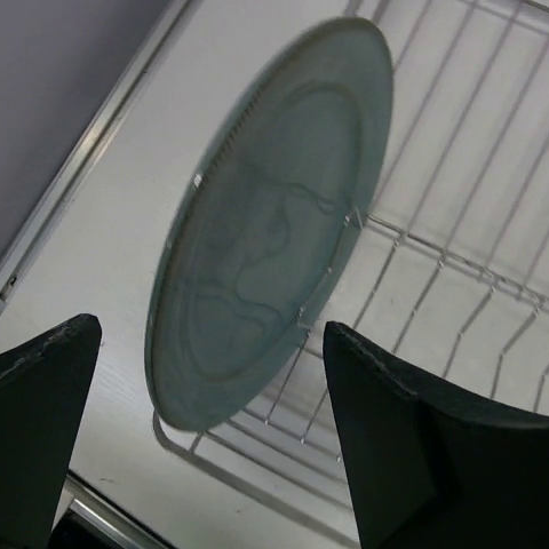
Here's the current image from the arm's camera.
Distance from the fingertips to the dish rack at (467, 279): 27.5cm.
